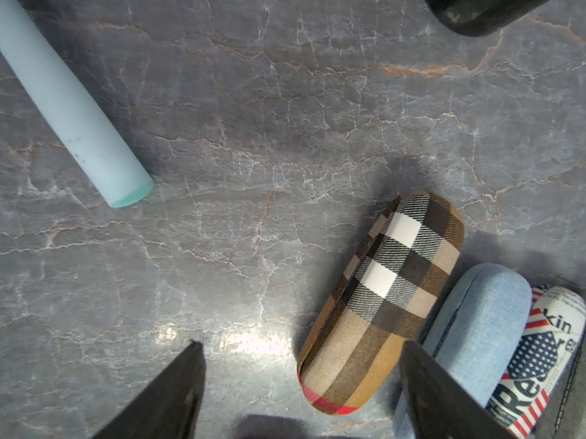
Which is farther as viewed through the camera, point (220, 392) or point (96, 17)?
point (220, 392)

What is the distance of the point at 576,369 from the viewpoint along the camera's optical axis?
20.7cm

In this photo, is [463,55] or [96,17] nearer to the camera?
[96,17]

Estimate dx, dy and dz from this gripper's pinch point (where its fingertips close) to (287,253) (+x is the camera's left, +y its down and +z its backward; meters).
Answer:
(0.005, -0.027, -0.082)

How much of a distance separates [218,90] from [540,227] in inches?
11.03

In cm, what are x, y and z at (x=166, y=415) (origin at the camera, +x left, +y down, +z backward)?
(3.5, 5.2, -7.0)

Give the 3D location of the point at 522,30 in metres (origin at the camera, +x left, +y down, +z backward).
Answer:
(-0.172, -0.133, -0.180)

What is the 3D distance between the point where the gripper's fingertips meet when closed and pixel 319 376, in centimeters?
8.2

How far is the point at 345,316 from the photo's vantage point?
0.157m

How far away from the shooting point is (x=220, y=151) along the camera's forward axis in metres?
0.160

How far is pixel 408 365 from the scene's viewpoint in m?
0.091

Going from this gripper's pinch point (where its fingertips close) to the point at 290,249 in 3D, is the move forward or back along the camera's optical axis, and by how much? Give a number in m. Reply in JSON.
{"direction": "forward", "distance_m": 0.082}

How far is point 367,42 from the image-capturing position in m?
0.164

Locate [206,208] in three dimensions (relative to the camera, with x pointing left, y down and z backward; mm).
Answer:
(57, -7, -164)

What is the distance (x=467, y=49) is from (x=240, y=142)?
6.91 inches

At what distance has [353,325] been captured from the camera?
155 mm

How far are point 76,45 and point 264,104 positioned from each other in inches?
4.23

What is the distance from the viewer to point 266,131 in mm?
162

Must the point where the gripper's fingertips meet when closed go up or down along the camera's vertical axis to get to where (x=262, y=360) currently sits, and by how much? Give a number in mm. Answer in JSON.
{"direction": "down", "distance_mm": 51}

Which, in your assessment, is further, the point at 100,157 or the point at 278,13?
the point at 278,13

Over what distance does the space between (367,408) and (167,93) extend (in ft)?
0.887

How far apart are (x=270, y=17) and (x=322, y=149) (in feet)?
0.269

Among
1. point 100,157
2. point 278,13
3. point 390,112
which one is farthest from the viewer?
point 390,112

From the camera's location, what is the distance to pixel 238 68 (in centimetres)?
15.4

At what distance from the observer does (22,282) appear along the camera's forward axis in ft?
0.507

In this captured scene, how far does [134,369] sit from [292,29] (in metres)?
0.238

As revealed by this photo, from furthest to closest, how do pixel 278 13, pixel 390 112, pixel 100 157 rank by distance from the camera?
pixel 390 112 > pixel 278 13 > pixel 100 157
